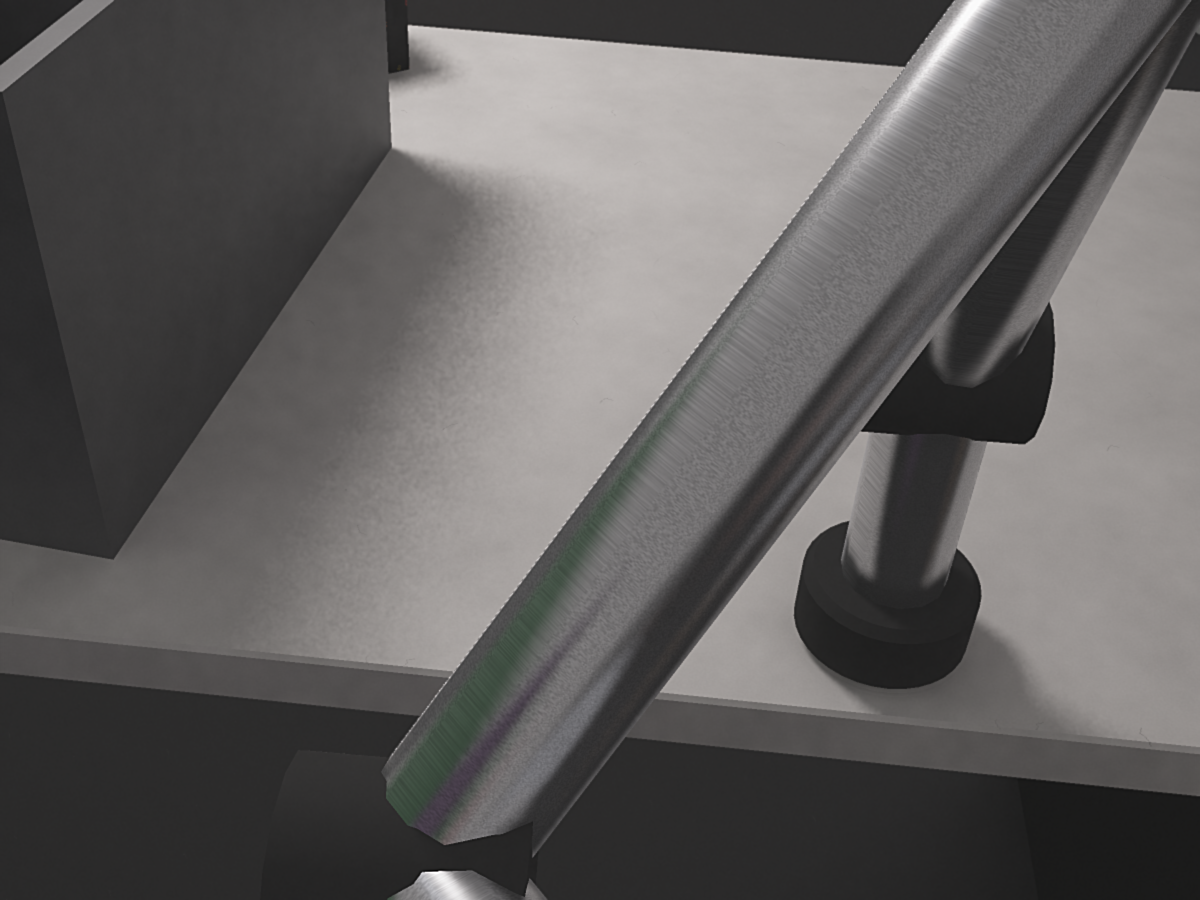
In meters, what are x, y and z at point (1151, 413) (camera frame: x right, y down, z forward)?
(0.289, -0.019, 0.735)

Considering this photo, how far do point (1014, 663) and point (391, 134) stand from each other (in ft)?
1.810

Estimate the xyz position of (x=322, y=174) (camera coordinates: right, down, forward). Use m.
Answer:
(-0.158, -0.157, 0.797)

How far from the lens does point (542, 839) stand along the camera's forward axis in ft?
1.123

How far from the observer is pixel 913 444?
1.689 feet

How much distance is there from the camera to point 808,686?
578 millimetres

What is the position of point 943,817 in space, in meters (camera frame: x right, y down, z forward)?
(0.357, 0.382, 1.457)

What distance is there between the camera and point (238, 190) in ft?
2.243

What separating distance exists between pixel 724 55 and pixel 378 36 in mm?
308

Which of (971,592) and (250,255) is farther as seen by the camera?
(250,255)

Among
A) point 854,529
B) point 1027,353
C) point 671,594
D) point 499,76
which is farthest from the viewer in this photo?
point 499,76

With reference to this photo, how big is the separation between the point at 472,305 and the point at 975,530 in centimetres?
30.1

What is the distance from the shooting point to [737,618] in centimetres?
60.5

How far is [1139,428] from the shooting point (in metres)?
0.724

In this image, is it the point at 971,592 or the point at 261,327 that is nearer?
the point at 971,592

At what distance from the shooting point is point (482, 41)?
1.055 meters

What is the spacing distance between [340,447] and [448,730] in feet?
1.202

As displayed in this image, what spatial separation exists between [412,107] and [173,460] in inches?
15.57

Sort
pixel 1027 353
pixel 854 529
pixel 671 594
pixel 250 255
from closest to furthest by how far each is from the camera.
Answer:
pixel 671 594
pixel 1027 353
pixel 854 529
pixel 250 255

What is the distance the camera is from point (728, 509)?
319 millimetres

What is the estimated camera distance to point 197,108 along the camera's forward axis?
0.624m

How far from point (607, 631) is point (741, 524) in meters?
0.039
